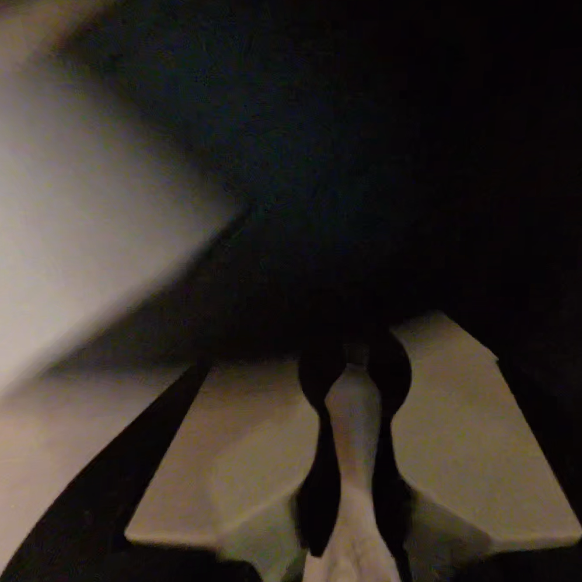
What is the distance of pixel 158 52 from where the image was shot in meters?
0.032

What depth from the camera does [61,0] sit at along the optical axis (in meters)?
0.032

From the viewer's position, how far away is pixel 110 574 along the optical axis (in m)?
0.062

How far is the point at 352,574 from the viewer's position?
7.86 inches

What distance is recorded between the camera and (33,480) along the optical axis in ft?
0.384

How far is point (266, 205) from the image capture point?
36 millimetres

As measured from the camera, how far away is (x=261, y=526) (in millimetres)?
65

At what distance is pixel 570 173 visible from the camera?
0.045 m

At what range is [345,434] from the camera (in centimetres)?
18.0
